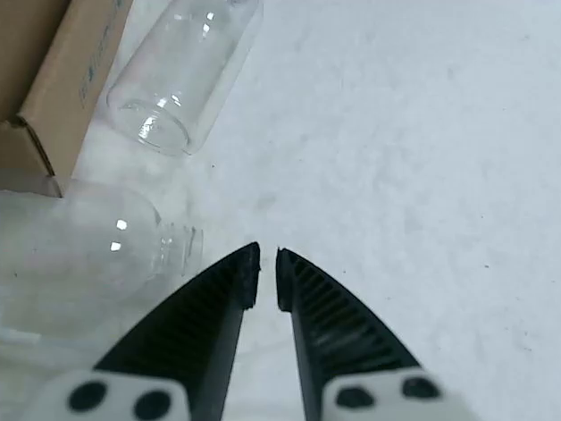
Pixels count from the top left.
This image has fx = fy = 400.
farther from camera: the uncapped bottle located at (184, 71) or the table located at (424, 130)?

The table

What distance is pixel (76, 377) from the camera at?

77 millimetres

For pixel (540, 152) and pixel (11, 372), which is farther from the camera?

Pixel (540, 152)

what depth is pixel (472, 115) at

269 millimetres

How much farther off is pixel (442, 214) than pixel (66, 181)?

52 millimetres

